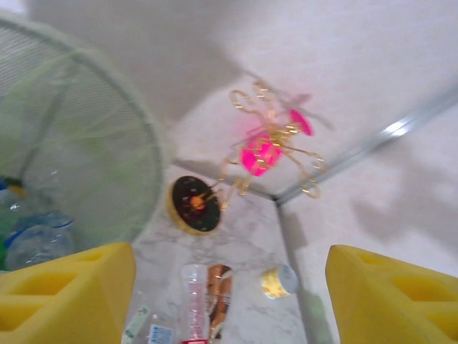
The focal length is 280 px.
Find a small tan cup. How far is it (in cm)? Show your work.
Location: (278, 282)
Edges: (263, 290), (296, 275)
Apparent size = sqrt((296 - 263)^2 + (290 - 275)^2) = 36 px
Actual size ≈ 9.4 cm
Depth = focal length * actual size / apparent size = 280 * 9.4 / 36 = 73.1 cm
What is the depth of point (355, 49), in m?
0.545
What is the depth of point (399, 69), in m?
0.602
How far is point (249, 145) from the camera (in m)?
0.703
